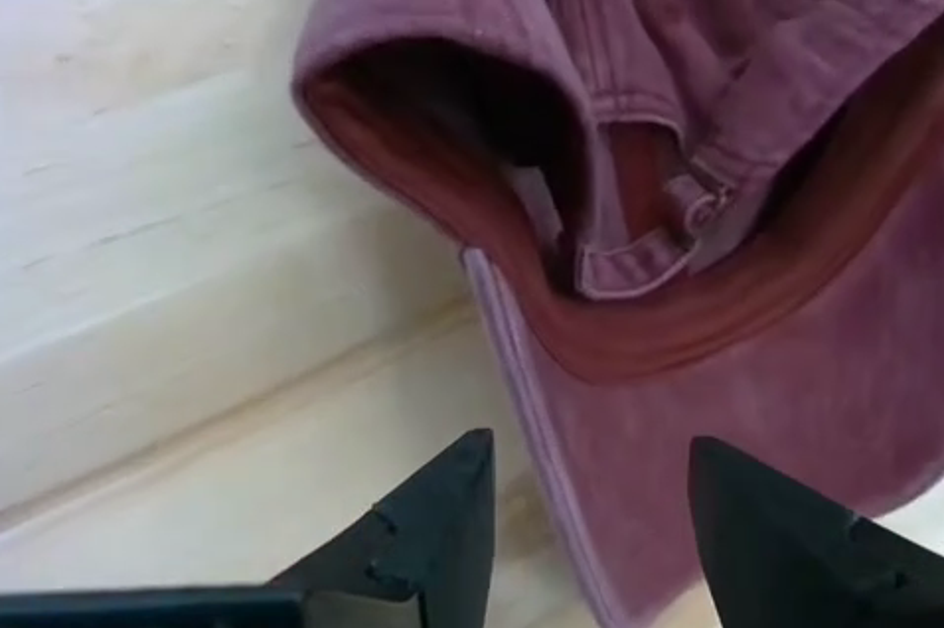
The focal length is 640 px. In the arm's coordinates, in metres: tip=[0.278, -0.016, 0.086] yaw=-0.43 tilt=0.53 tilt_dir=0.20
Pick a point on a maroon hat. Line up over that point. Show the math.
Maroon hat: pixel (684, 157)
Going straight down, the gripper lands at: (425, 394)
Error right in the image ≈ 0.071 m
Error up in the image ≈ 0.075 m
Image right, in the arm's axes = (cos(yaw), sin(yaw)) = (cos(-0.43), sin(-0.43)) = (0.909, -0.417)
Image up, in the arm's axes = (-sin(yaw), cos(yaw)) = (0.417, 0.909)
Move = error right * image right + error up * image up = 0.071 * (0.909, -0.417) + 0.075 * (0.417, 0.909) = (0.096, 0.039) m
Target = tip + move = (0.278, -0.016) + (0.096, 0.039) = (0.374, 0.023) m
Distance to move = sqrt(0.096^2 + 0.039^2) = 0.104 m
Lined up before the move (within 0.02 m)? 0.104 >= 0.02, so no
